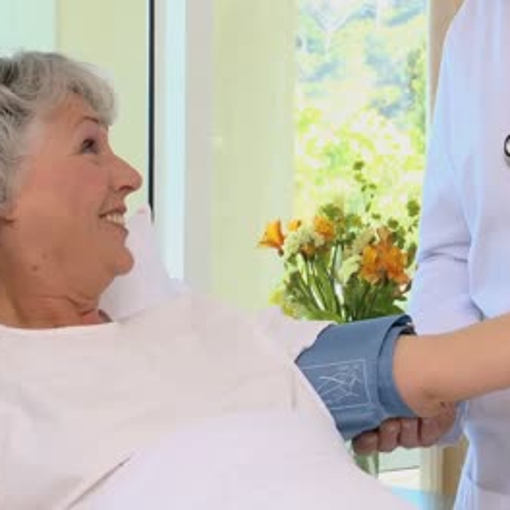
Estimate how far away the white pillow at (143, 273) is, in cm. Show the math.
Opposite edges: (133, 212), (175, 298)
True size ~ 14.1 cm
Size in pixels = sqrt((175 - 133)**2 + (298 - 212)**2) = 96 px
Focal length ~ 1180 px
Depth = focal length * true size / size in pixels = 1180 * 14.1 / 96 = 173.3 cm
